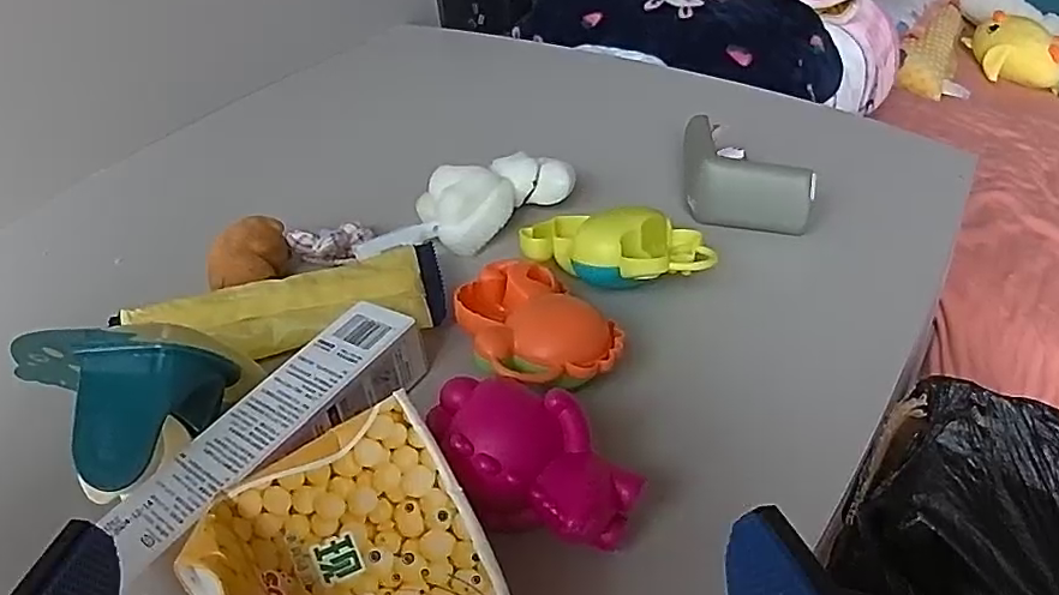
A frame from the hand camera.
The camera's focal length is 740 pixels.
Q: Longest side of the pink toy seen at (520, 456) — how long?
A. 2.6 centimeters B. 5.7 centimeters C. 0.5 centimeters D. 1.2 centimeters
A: B.
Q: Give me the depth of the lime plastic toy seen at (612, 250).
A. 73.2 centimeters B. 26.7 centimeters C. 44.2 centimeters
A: B.
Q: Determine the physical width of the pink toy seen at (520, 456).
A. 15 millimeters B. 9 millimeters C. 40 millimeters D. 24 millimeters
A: C.
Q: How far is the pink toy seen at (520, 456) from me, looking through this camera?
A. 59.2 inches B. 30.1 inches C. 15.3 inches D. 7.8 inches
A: D.
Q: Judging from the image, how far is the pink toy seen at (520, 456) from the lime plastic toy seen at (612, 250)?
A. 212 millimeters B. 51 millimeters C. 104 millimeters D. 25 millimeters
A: C.
